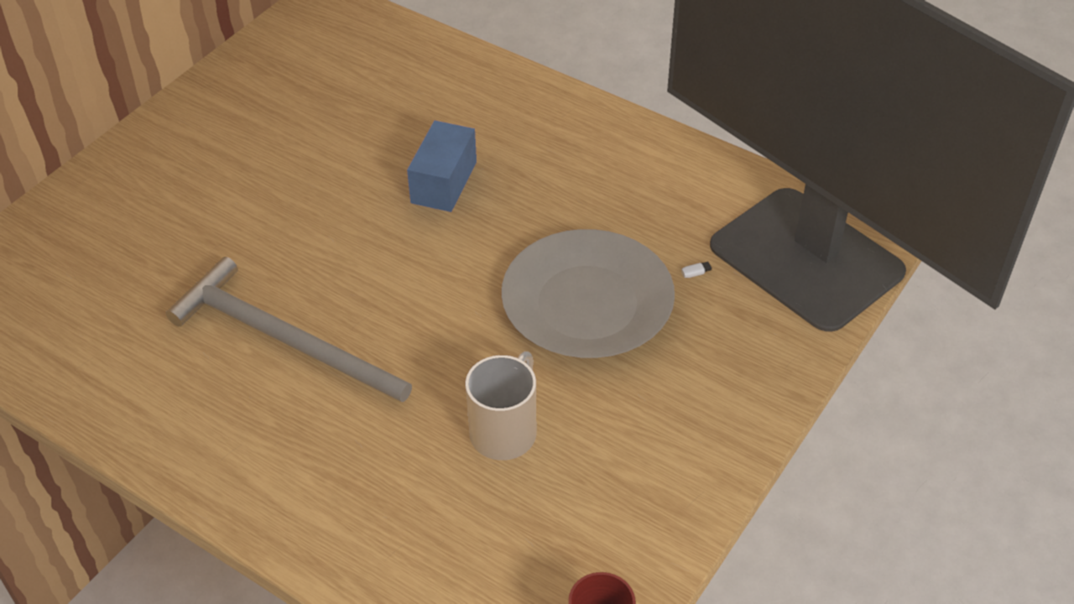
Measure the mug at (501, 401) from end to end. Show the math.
True span ≈ 12.0 cm
Opposite edges: (498, 356), (506, 459)
Span in the image = sqrt((506 - 498)^2 + (459 - 356)^2) = 103 px
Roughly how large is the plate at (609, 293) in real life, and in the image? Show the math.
True span ≈ 21.9 cm
Opposite edges: (502, 293), (674, 293)
Span in the image = 674 - 502 = 172 px
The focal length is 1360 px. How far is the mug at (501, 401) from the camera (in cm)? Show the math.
Depth = focal length * true span / span in the image = 1360 * 12.0 / 103 = 158.4 cm
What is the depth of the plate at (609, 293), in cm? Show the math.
Depth = focal length * true span / span in the image = 1360 * 21.9 / 172 = 173.2 cm
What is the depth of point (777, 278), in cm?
176.5
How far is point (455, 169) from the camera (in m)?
1.834
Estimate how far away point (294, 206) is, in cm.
187.2
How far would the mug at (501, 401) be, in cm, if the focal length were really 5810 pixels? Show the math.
Depth = focal length * true span / span in the image = 5810 * 12.0 / 103 = 676.9 cm
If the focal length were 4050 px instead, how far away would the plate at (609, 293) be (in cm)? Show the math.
Depth = focal length * true span / span in the image = 4050 * 21.9 / 172 = 515.7 cm
